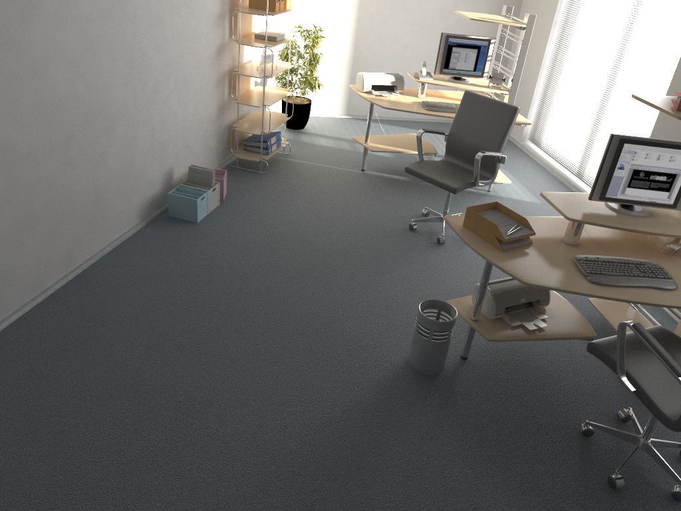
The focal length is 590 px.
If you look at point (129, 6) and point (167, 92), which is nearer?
point (129, 6)

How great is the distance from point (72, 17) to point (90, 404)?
206cm

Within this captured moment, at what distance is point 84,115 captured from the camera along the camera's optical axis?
3490 millimetres

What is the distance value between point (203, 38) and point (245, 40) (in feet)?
1.67

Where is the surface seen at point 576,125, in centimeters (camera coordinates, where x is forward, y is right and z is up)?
(599, 240, 132)

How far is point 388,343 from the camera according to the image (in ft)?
11.4

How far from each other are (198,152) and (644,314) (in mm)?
3642

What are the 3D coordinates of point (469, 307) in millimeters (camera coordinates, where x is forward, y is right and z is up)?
(3375, 736, -299)

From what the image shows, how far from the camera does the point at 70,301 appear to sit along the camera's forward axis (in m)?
3.49

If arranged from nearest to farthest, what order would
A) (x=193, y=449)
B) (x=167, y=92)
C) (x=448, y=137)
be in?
(x=193, y=449) → (x=167, y=92) → (x=448, y=137)

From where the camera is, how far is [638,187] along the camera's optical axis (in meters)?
3.18

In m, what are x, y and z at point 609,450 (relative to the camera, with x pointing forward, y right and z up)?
(2.92, 1.33, -0.96)

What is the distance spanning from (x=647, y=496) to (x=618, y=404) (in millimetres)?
610

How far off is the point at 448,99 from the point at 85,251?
3.54 metres

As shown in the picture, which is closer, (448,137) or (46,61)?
(46,61)

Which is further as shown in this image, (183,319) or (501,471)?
(183,319)

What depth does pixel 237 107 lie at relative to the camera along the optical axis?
551cm

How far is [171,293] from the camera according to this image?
12.0ft

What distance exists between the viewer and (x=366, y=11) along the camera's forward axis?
666 cm

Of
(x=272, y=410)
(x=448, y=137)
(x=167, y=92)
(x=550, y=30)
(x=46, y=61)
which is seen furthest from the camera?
(x=550, y=30)

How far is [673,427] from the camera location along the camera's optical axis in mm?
2415

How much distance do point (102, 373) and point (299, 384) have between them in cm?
101

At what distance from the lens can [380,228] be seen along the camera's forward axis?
4.74 meters
